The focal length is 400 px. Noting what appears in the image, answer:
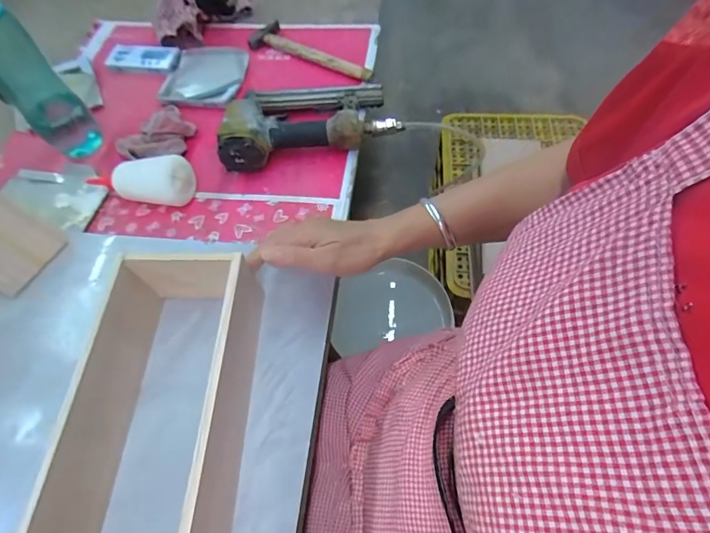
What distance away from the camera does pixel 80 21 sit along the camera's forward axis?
3.556 ft

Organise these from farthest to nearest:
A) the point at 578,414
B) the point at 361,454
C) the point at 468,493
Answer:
the point at 361,454 > the point at 468,493 > the point at 578,414

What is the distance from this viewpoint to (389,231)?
392mm

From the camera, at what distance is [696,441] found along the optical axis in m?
0.137

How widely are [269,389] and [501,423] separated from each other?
277 millimetres

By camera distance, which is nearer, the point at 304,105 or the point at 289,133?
the point at 289,133

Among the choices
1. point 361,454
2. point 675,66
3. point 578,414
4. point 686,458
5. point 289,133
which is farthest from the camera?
point 289,133

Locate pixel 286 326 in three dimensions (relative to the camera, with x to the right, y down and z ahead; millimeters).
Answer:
(-75, 66, 448)

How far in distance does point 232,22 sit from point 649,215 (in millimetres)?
838

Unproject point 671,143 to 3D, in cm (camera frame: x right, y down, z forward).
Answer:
(15.0, -5.9, 19.0)

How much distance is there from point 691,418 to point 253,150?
1.693 ft

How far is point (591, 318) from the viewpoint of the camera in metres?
0.182

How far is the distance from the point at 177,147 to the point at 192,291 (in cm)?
27.0

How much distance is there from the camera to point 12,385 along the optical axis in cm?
43.2

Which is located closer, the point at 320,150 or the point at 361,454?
the point at 361,454

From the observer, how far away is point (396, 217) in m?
0.410

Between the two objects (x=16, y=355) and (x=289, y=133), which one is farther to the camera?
(x=289, y=133)

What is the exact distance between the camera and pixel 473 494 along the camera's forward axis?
0.646 ft

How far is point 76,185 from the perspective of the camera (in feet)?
1.938

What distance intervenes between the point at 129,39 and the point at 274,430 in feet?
2.659

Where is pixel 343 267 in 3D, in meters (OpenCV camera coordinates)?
(-0.011, 0.001, 0.378)

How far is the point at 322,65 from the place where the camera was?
26.97 inches

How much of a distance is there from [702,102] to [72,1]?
1.361m
